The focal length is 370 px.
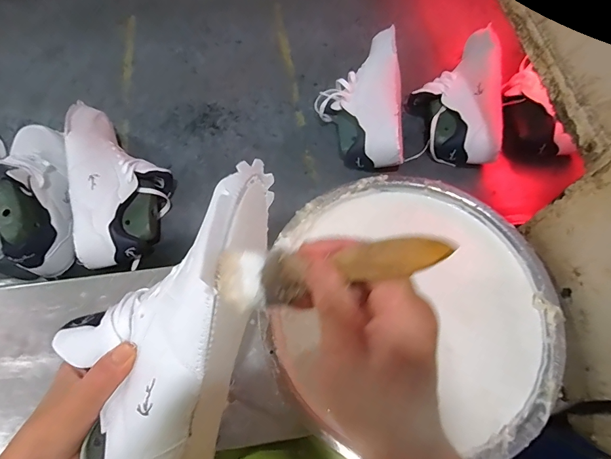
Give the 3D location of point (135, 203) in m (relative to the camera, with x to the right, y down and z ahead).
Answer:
(-0.255, -0.039, 0.557)

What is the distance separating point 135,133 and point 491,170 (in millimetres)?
642

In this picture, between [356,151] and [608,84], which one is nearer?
[608,84]

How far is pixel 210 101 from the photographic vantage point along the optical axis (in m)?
0.71

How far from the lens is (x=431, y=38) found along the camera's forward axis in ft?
2.44

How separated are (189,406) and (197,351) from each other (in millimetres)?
40

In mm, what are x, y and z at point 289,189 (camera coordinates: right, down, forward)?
(-27, -67, 617)

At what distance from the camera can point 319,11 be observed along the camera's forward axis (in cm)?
81.3

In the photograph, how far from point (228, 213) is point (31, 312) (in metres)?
0.42

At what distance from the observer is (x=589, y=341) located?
410mm

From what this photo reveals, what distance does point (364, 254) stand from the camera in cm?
19.7

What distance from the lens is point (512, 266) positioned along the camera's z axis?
443 millimetres

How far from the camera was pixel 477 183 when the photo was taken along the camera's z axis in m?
0.63

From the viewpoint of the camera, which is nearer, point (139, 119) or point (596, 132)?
point (596, 132)

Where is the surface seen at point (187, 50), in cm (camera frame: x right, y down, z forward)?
(-24.8, -37.4, 77.7)

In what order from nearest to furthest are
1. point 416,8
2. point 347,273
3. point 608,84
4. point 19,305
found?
point 347,273 < point 608,84 < point 19,305 < point 416,8

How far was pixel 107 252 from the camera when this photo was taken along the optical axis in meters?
0.52

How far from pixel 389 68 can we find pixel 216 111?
31.9 centimetres

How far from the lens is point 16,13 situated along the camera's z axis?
31.64 inches

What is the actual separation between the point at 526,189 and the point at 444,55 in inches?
11.78

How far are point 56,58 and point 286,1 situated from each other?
49.1 centimetres

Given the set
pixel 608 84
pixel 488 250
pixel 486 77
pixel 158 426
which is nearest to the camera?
pixel 158 426

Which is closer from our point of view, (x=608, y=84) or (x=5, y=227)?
(x=608, y=84)
